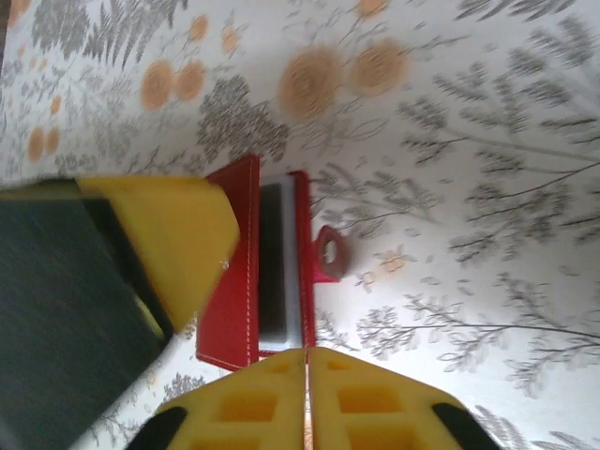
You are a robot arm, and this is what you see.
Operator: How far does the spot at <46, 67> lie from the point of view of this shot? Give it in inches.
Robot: 16.0
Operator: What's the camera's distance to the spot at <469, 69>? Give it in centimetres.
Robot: 16.2
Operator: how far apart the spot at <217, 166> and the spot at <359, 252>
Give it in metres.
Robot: 0.116
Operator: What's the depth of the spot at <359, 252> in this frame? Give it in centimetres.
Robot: 18.4
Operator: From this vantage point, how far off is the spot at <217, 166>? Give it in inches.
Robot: 9.6
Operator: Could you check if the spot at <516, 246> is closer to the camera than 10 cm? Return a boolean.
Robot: False
